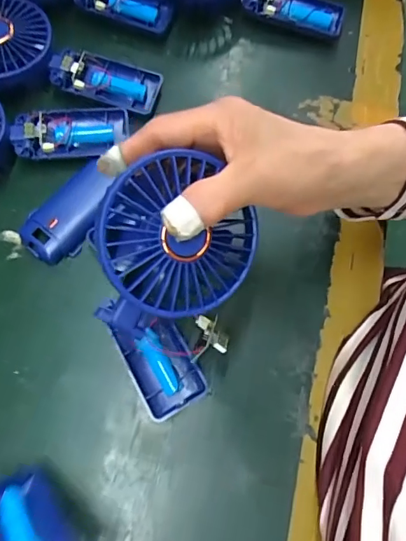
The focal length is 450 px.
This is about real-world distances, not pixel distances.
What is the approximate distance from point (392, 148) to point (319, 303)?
136 mm

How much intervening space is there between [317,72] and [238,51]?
78 mm

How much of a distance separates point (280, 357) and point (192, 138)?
178mm

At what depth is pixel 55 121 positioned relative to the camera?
37.9 cm

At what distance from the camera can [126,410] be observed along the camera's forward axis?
1.057 feet

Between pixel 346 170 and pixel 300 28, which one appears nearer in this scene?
pixel 346 170

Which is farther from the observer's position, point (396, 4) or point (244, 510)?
point (396, 4)

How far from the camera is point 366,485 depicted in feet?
0.714

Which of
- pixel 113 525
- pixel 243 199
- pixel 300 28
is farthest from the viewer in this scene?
pixel 300 28

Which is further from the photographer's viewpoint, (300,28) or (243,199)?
(300,28)

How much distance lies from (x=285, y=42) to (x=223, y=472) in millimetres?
376

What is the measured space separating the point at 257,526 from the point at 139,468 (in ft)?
0.281

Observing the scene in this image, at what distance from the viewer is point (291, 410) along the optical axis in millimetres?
328

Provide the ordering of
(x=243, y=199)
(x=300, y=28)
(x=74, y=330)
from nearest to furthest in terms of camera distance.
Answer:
(x=243, y=199), (x=74, y=330), (x=300, y=28)

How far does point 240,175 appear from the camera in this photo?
214 millimetres

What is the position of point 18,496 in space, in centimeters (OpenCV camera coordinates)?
(-11.3, 13.8, 28.0)

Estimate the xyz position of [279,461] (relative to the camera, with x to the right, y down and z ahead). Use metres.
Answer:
(0.051, 0.130, 0.320)

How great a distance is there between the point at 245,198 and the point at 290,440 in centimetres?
19.0

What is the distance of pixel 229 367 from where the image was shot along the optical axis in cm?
33.3

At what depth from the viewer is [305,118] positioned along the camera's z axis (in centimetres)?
40.4

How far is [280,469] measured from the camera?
31.9cm

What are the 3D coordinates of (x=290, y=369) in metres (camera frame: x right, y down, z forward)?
(0.063, 0.070, 0.334)

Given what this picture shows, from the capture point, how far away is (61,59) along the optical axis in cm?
38.2
